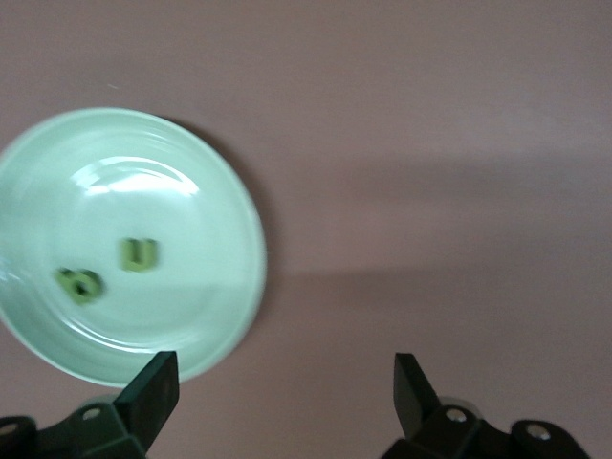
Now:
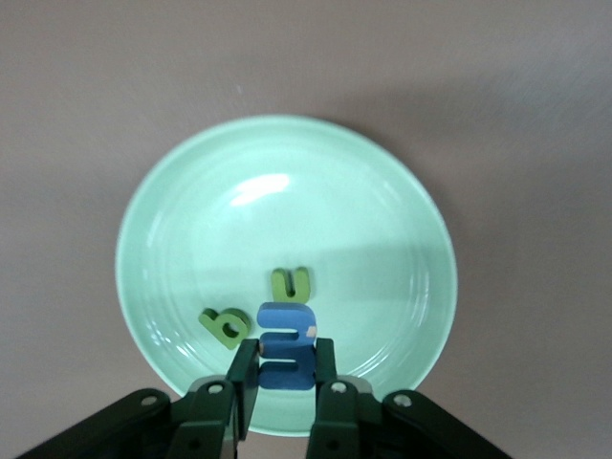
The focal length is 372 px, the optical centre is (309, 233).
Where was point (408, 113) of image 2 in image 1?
[244, 126]
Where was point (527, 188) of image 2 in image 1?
[331, 198]
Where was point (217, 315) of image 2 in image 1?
[70, 273]
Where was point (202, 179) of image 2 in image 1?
[70, 153]
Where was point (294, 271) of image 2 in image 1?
[143, 242]
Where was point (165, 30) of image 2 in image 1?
[56, 29]
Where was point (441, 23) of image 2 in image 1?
[272, 64]
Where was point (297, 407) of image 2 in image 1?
[131, 363]
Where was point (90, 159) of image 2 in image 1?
out of view
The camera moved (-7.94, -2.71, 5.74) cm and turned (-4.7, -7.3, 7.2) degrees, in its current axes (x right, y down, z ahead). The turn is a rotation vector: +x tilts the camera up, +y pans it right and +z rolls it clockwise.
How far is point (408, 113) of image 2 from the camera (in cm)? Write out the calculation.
Match in image 1: (244, 126)
Lens distortion: small
Without the rotation = (244, 126) rotated by (4.7, 7.3, -7.2) degrees = (276, 100)
Parallax in x = 276 - 408 = -132 px
Pixels from centre = 276 - 309 = -33 px
Depth = (focal length · move right - pixels from centre · move ahead) / parallax = (372 · (-7.94) - (-33) · 5.74) / (-132) = (-2953.68 - (-189.42)) / (-132) = -2764.26 / (-132) = 20.9 cm
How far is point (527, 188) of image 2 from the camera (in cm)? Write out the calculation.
Match in image 1: (331, 198)
Lens distortion: small
Without the rotation = (331, 198) rotated by (4.7, 7.3, -7.2) degrees = (373, 161)
Parallax in x = 373 - 527 = -154 px
Pixels from centre = 373 - 309 = 64 px
Depth = (focal length · move right - pixels from centre · move ahead) / parallax = (372 · (-7.94) - 64 · 5.74) / (-154) = (-2953.68 - 367.36) / (-154) = -3321.04 / (-154) = 21.6 cm
